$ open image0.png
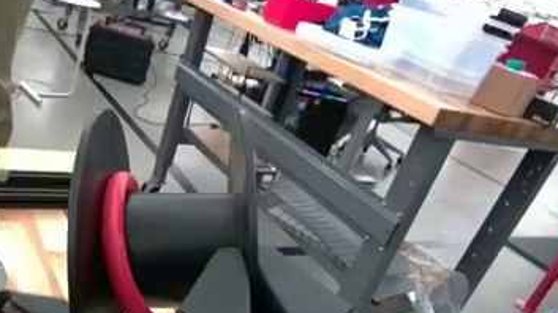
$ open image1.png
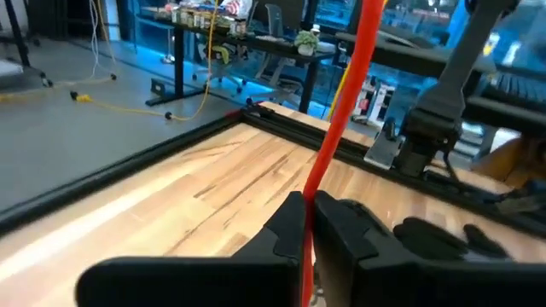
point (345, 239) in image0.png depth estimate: 1.6 meters
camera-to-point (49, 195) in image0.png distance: 0.7 meters
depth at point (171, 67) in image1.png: 3.7 meters
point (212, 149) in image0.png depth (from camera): 2.1 meters
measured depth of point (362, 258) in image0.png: 1.4 meters
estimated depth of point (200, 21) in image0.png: 2.1 meters
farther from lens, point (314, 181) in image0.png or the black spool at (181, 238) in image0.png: point (314, 181) in image0.png
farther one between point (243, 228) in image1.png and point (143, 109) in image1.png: point (143, 109) in image1.png
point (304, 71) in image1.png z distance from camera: 2.7 meters
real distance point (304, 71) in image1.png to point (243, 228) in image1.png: 2.6 meters
